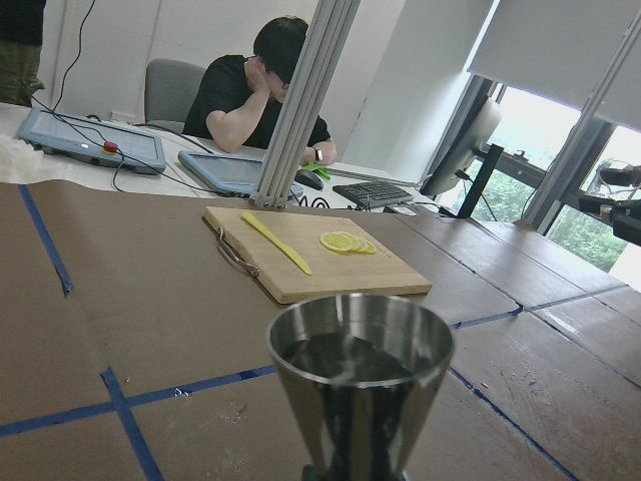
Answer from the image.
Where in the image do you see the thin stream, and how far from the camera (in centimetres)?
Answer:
This image doesn't seem to have a thin stream in it.
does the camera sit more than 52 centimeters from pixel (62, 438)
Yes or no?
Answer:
no
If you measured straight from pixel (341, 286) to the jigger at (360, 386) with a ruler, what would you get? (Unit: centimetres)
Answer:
around 48.3 centimeters
